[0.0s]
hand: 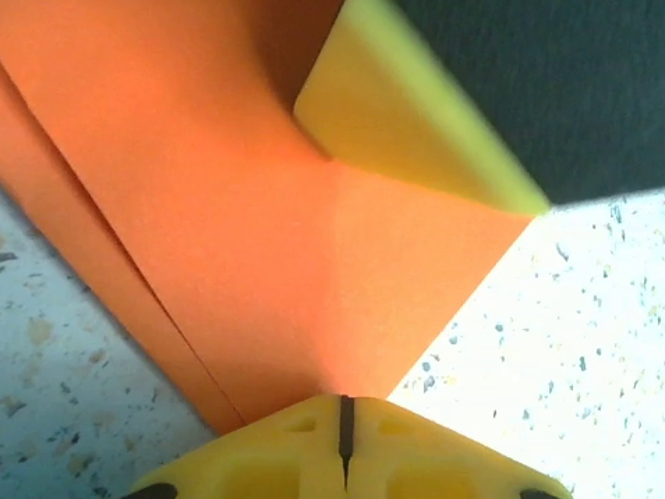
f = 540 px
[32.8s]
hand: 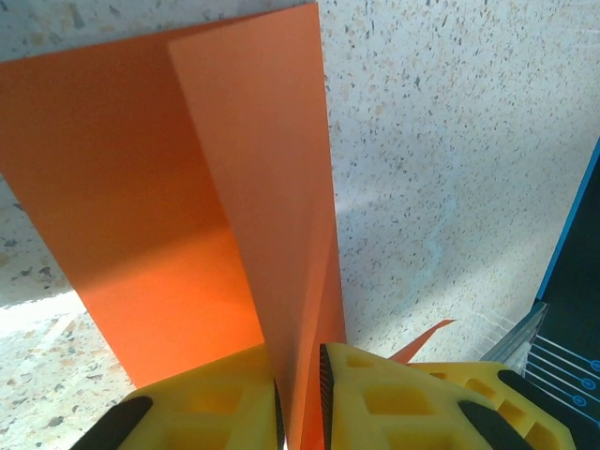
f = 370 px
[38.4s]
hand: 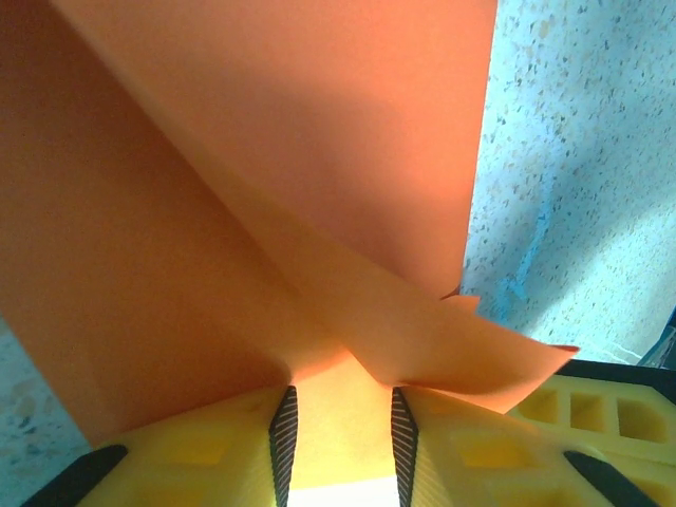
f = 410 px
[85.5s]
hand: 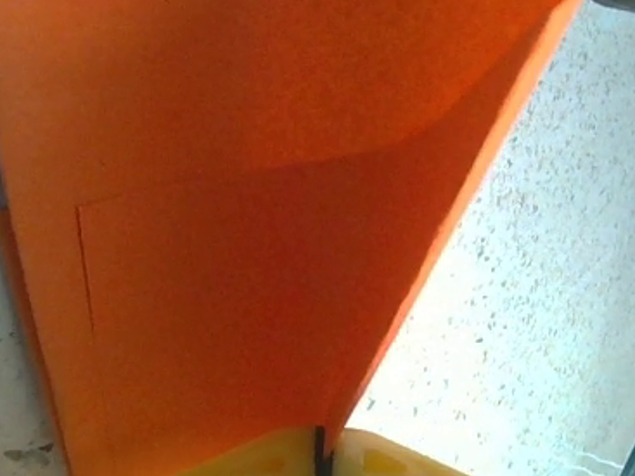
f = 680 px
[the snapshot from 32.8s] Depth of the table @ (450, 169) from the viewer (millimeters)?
About 210 millimeters from the camera.
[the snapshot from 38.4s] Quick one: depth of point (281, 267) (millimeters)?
Its depth is about 78 millimeters.
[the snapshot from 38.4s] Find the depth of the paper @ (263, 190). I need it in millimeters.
It's 69 millimeters away.
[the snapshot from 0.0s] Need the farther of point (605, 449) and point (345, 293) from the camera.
That would be point (605, 449).
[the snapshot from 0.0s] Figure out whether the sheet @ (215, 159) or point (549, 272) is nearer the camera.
The sheet @ (215, 159) is closest.
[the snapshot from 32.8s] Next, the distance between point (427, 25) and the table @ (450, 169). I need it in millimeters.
My estimate is 84 millimeters.
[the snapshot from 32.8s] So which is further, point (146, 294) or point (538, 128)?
Point (538, 128) sits farther back.
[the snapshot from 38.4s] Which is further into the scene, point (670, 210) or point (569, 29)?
That's point (670, 210).
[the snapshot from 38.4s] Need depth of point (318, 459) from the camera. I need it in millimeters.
109 millimeters.
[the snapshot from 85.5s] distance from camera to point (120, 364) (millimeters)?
Estimated at 88 millimeters.
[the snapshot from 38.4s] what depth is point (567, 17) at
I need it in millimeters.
I'd say 107 millimeters.
